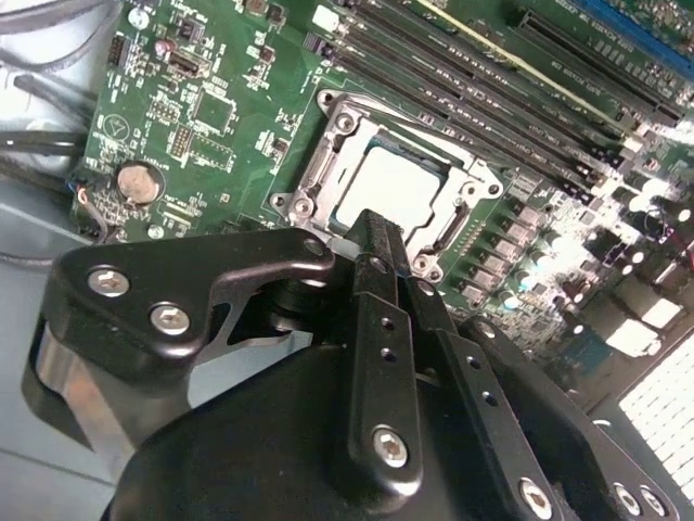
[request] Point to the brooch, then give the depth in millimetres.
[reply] I can't spot any brooch.
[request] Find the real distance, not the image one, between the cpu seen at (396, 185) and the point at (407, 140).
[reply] roughly 22 mm
